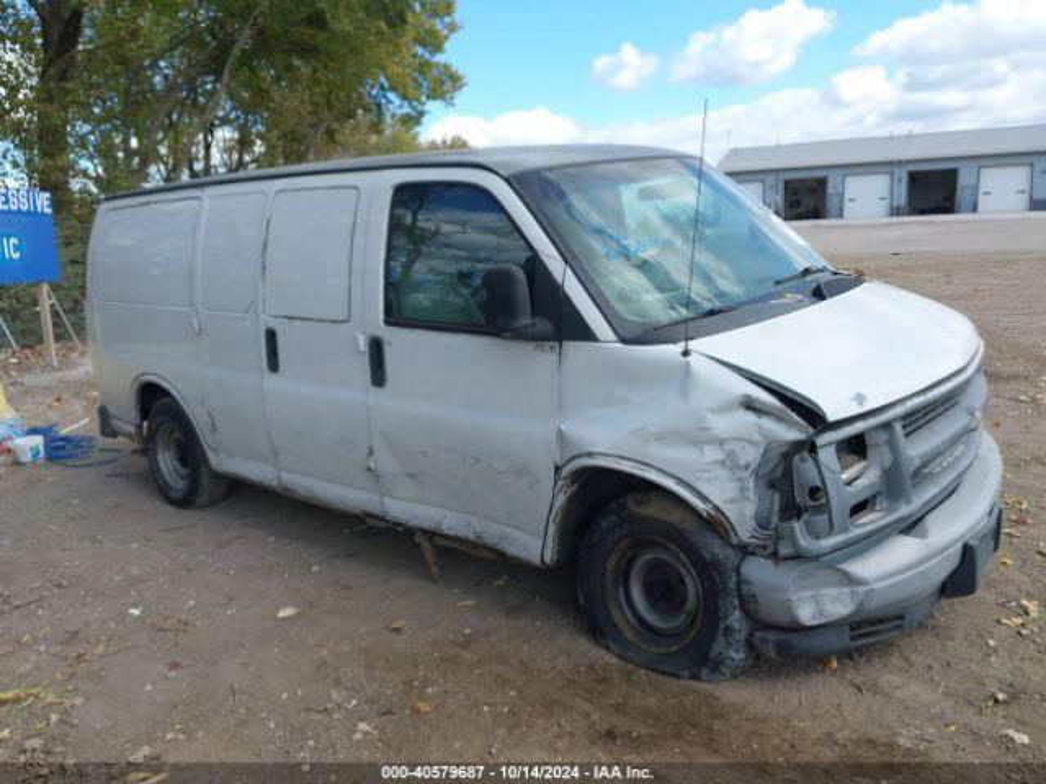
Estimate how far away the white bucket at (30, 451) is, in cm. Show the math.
Opposite edges: (10, 449), (45, 449)
True size ≈ 29.0 cm
Apparent size = 45 - 10 = 35 px
Focal length ≈ 930 px
Depth = focal length · true size / apparent size = 930 · 29.0 / 35 = 770.6 cm
